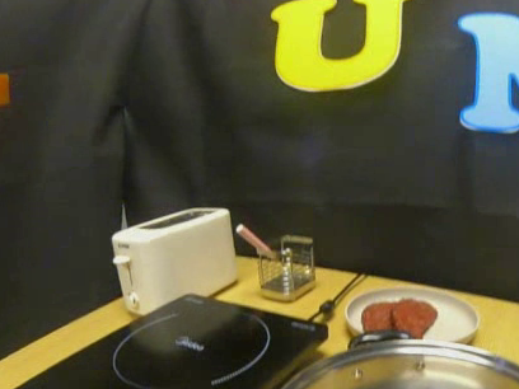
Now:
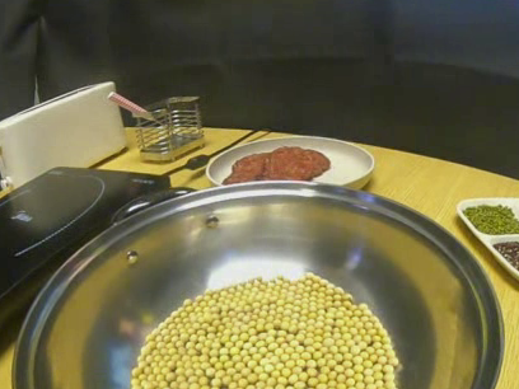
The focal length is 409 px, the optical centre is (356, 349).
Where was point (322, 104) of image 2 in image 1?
[414, 252]
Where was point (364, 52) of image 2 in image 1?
[451, 207]
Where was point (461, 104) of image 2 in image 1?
out of view
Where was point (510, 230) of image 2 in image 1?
out of view
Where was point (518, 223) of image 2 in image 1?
out of view
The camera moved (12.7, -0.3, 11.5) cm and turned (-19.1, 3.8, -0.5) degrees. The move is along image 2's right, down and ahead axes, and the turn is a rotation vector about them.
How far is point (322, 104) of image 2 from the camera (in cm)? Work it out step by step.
In image 1: (414, 252)
Lens distortion: too large to triangulate
Depth by eye ≈ 57.3 cm
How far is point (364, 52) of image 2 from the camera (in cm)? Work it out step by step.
In image 1: (451, 207)
Lens distortion: too large to triangulate
Depth by eye ≈ 47.4 cm
